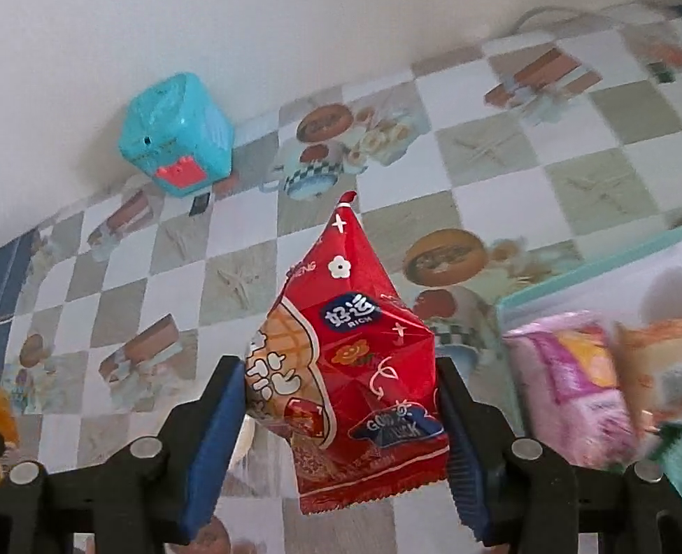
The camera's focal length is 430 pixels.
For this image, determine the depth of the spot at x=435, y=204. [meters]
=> 0.285 m
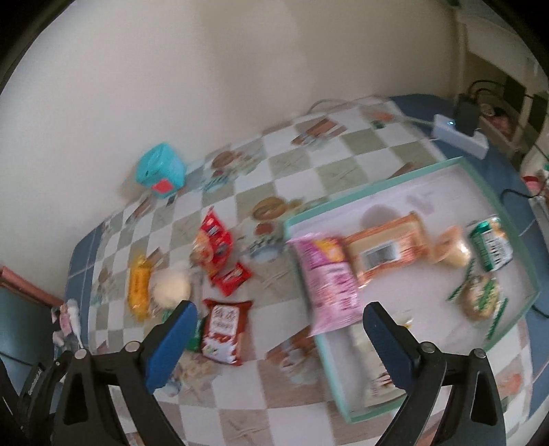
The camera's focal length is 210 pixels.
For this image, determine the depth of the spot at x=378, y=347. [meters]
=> 0.085 m
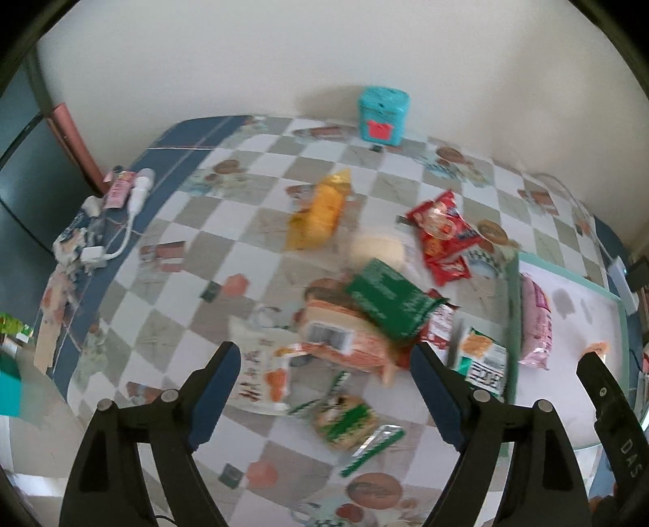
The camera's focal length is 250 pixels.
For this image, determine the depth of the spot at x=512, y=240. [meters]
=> 0.275 m
